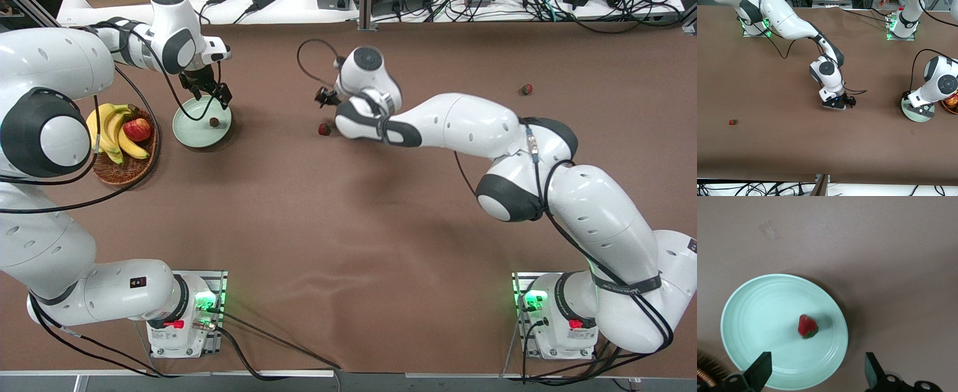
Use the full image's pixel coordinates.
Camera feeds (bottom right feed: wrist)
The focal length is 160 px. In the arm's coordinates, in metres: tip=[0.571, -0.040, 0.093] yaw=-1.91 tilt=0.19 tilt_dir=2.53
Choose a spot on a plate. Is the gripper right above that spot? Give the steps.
Plate: pixel (741, 302)
Going straight down, the gripper lands at: (825, 318)
Gap right in the image ≈ -0.130 m
Gap up in the image ≈ 0.029 m
Image right, in the arm's axes = (cos(yaw), sin(yaw)) = (cos(-1.91), sin(-1.91)) = (-0.333, -0.943)
Image up, in the arm's axes = (-sin(yaw), cos(yaw)) = (0.943, -0.333)
Move = gap right × image right + gap up × image up = -0.130 × (-0.333, -0.943) + 0.029 × (0.943, -0.333) = (0.071, 0.113) m
Goal = tip + move = (0.571, -0.040) + (0.071, 0.113) = (0.642, 0.073) m
Distance to move = √(0.071² + 0.113²) = 0.133 m
Lined up (within 0.02 m)? 0.133 ≥ 0.02, so no
